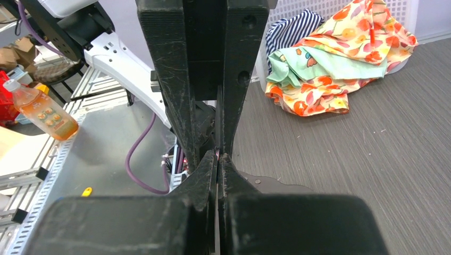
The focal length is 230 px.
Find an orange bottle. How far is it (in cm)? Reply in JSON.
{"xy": [41, 110], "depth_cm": 61.1}
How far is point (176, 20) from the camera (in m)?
0.112
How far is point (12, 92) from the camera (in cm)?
58.8
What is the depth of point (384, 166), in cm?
42.2
